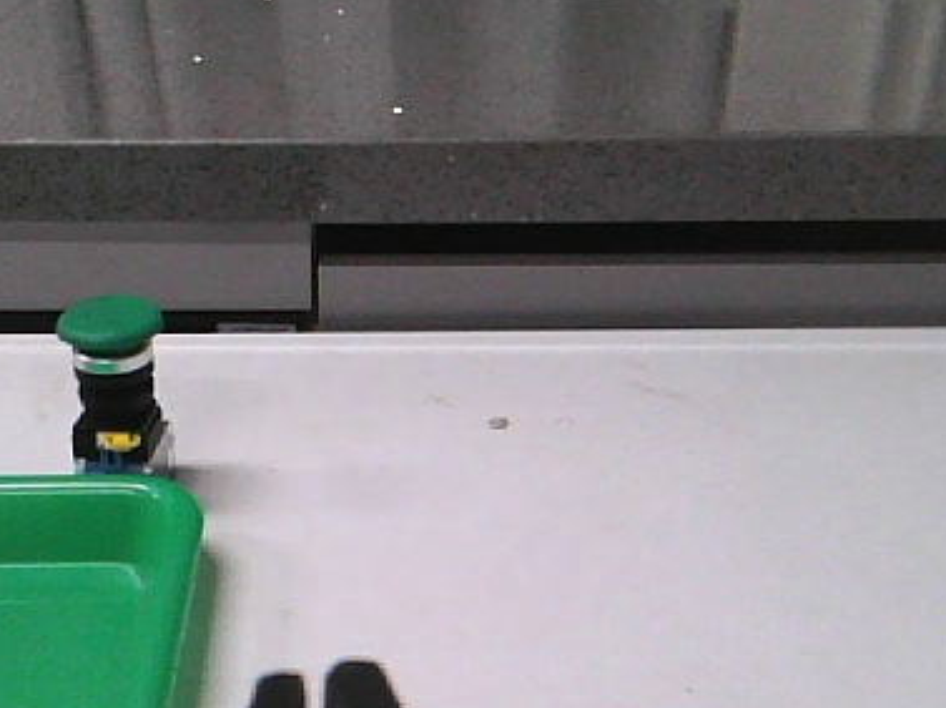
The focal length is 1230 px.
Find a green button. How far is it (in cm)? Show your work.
Pixel: (109, 327)
Opposite edges: (58, 325), (161, 325)
Size in pixels = 161 − 58 = 103 px
True size ≈ 3.6 cm
Distance = focal length × true size / size in pixels = 1230 × 3.6 / 103 = 43.0 cm
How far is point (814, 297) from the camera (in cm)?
59.6
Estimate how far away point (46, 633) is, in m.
0.408
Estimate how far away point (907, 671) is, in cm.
38.5
